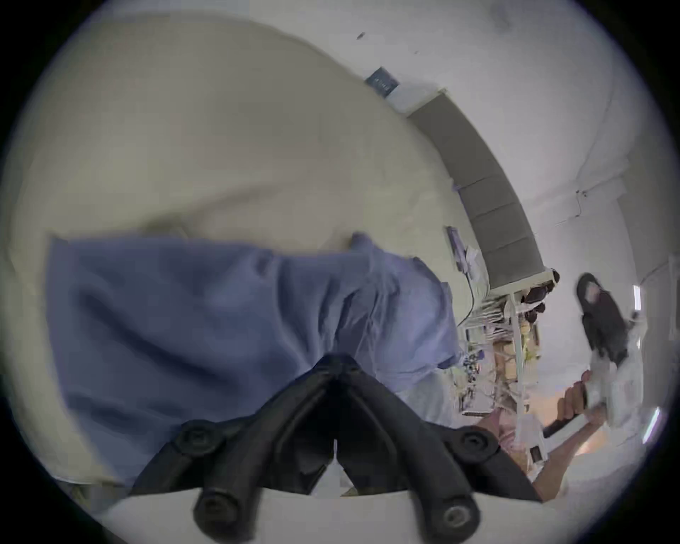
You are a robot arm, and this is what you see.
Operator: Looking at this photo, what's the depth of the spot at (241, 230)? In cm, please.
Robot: 14.7
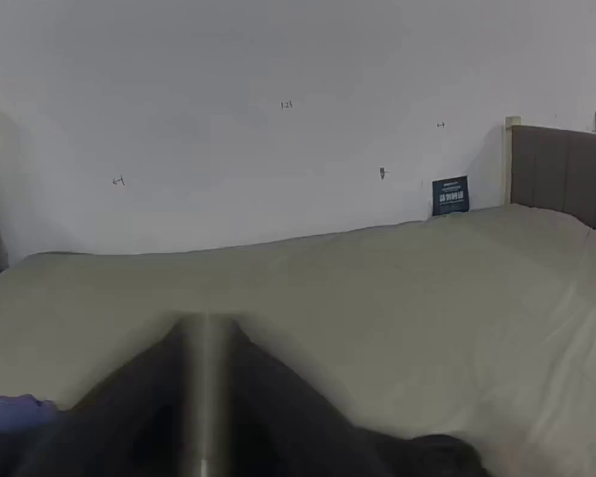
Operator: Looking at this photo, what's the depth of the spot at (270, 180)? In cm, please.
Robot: 119.6
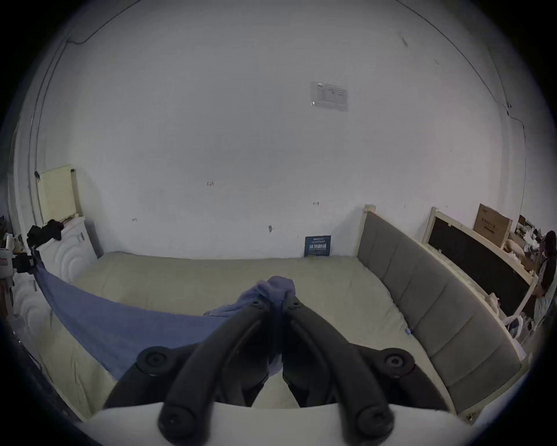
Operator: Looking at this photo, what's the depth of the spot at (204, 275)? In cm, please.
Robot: 83.3
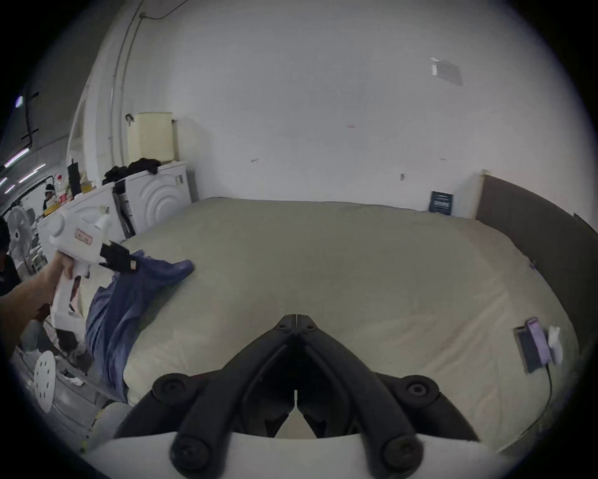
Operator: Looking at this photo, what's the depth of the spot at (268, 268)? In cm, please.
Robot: 46.1
